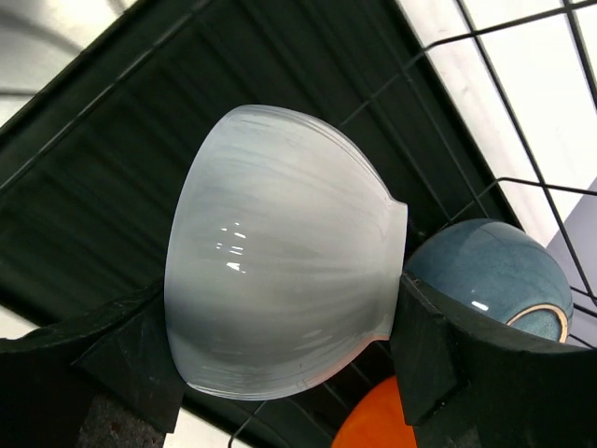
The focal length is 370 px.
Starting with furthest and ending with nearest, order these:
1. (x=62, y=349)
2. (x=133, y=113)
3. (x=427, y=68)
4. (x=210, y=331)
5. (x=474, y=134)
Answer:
(x=474, y=134)
(x=427, y=68)
(x=133, y=113)
(x=210, y=331)
(x=62, y=349)

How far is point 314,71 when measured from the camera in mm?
235

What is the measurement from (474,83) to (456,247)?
132 mm

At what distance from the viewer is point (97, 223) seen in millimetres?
221

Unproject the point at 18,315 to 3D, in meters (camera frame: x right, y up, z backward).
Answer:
(-0.175, -0.057, -0.220)

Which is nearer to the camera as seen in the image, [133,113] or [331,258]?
[331,258]

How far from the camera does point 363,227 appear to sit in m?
0.111

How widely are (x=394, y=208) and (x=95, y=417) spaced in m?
0.099

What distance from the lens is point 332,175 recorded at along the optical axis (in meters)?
0.111

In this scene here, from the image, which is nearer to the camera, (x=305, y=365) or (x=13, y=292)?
(x=305, y=365)

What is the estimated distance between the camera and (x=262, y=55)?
22.2 cm

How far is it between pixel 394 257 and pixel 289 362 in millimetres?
46

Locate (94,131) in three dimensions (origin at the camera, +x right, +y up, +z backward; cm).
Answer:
(-11.9, 5.1, -20.4)

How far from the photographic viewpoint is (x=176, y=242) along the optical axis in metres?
0.101

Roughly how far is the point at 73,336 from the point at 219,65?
18.5cm

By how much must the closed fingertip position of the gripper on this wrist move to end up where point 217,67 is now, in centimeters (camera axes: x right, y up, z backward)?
(-4.7, 11.0, -6.7)

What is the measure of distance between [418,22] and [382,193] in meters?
0.185

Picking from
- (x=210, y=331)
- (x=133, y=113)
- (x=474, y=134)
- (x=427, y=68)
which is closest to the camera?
(x=210, y=331)

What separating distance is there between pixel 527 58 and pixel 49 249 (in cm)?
38.4

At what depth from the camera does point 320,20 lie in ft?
0.742

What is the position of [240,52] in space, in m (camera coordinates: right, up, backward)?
(-0.039, 0.101, -0.217)

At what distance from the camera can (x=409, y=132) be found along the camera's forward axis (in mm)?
270

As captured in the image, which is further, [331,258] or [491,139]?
[491,139]

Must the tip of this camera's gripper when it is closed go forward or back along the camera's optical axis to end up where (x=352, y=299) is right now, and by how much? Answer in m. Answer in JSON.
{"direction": "back", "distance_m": 0.041}

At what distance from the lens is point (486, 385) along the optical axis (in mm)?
63

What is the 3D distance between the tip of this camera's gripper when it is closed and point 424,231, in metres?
0.182

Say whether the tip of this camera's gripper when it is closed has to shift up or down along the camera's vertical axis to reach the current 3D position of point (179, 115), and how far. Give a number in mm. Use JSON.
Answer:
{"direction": "up", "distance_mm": 82}
